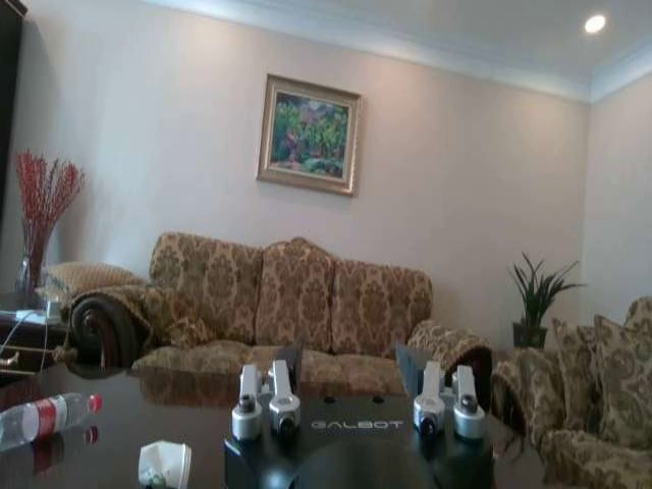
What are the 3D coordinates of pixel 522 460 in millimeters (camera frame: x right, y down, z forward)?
(587, 489, 1010)

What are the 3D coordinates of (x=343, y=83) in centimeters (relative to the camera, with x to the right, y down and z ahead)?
(11.0, -105.6, 281.7)

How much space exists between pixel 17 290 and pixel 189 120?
1.461 metres

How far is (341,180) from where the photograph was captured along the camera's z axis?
2.792m

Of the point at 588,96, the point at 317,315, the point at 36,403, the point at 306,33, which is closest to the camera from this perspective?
the point at 36,403

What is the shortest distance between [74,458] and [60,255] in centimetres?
229.1

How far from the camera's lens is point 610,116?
2.955 meters

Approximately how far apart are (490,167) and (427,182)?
2.007ft

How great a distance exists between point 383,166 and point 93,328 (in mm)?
2204

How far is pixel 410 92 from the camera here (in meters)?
2.896

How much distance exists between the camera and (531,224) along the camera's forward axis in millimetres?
3018

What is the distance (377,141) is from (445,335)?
139.4 cm

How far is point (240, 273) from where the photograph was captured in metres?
2.359

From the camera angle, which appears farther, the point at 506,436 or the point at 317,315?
the point at 317,315

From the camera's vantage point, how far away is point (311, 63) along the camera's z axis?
2780 millimetres

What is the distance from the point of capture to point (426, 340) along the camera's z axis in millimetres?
2217

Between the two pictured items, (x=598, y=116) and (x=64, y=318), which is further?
(x=598, y=116)

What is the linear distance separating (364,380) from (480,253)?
1673 mm

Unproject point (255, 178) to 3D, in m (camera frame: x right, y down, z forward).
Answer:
(-0.615, -0.427, 2.696)

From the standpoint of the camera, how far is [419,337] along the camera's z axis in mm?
2338

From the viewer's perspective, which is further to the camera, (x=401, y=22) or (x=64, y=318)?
(x=401, y=22)

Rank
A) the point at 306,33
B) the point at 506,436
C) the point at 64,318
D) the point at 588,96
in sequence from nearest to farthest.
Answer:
the point at 506,436 → the point at 64,318 → the point at 306,33 → the point at 588,96

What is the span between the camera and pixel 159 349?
5.796 ft
